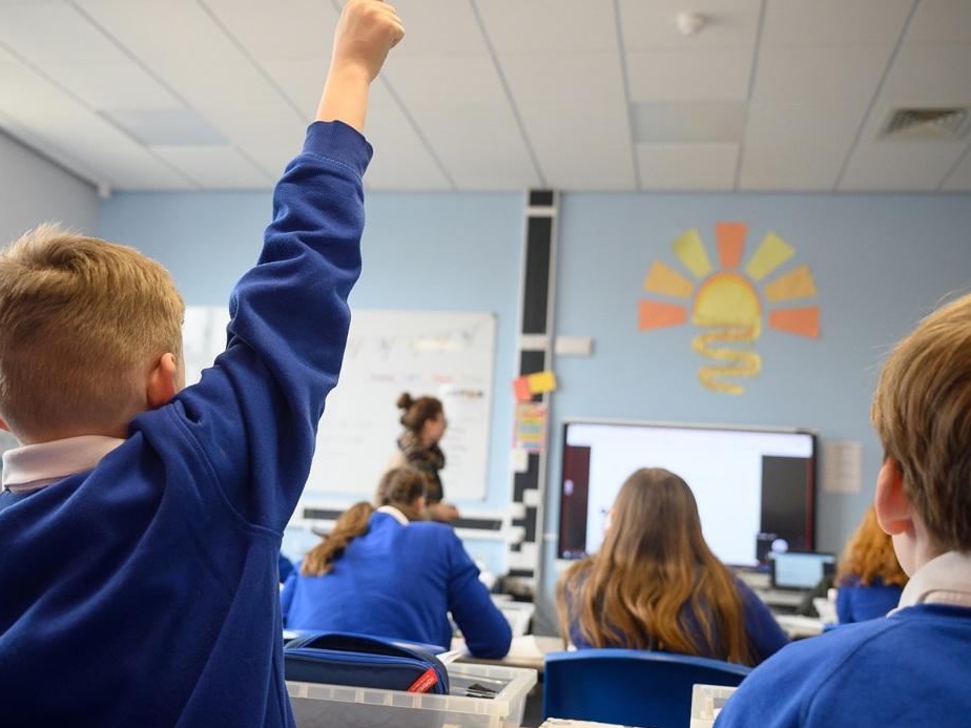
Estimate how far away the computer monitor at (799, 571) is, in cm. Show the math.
Endpoints: (771, 569), (833, 572)
True size ≈ 28.6 cm
Apparent size = sqrt((833 - 771)^2 + (572 - 569)^2) = 62 px
Focal length ≈ 1010 px
Distance from the camera = focal length * true size / apparent size = 1010 * 28.6 / 62 = 465.9 cm
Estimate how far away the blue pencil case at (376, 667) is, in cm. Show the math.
Endpoints: (284, 654), (447, 670)
True size ≈ 21.9 cm
Apparent size = sqrt((447 - 284)^2 + (670 - 654)^2) = 164 px
Distance from the camera = focal length * true size / apparent size = 1010 * 21.9 / 164 = 134.9 cm
